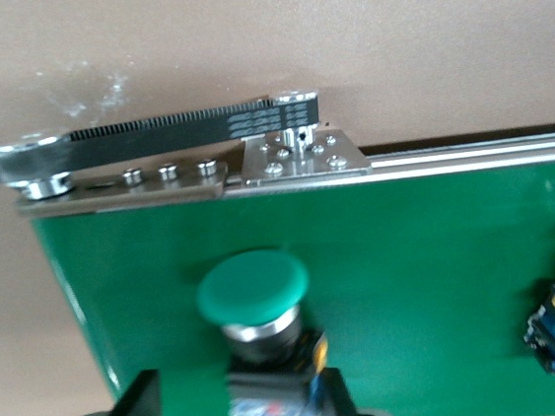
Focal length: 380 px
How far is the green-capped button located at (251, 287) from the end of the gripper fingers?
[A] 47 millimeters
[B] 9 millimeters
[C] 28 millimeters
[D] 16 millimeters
A
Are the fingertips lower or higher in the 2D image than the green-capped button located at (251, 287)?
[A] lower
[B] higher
A
